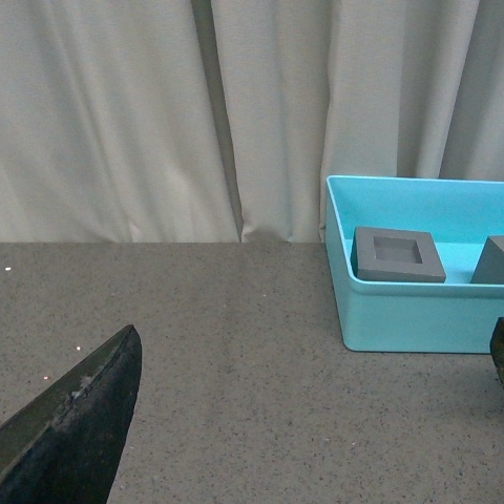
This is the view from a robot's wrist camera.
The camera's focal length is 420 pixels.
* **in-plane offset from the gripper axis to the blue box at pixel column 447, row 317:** 16 cm to the right, then 19 cm down
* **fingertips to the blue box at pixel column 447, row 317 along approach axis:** 25 cm
